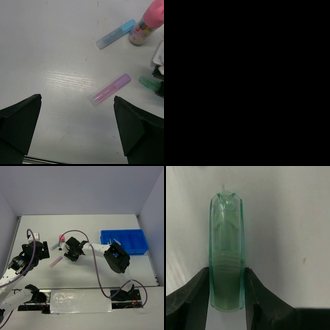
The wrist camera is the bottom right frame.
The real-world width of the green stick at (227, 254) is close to 2.3 cm.
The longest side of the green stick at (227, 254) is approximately 8.3 cm.
